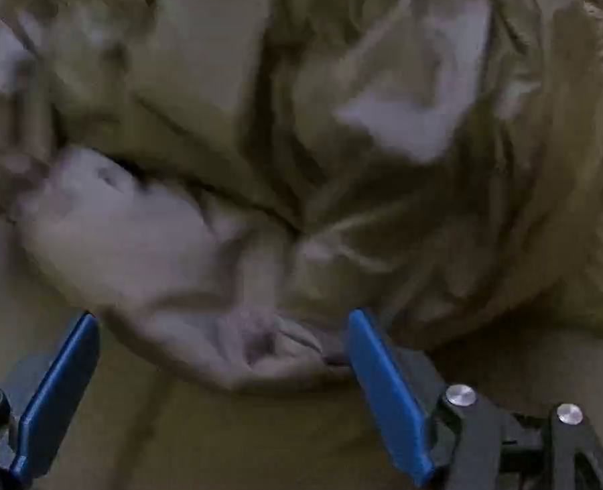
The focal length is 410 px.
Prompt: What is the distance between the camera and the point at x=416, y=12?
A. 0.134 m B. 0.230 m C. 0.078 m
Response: A

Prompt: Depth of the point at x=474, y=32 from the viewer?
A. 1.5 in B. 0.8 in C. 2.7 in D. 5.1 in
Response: D

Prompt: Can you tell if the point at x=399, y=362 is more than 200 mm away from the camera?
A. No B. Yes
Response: A

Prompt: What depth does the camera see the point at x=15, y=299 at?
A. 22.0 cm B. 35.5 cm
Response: A

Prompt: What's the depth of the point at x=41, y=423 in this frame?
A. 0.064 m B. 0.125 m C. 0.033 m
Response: A

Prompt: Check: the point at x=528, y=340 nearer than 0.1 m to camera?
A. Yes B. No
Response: B

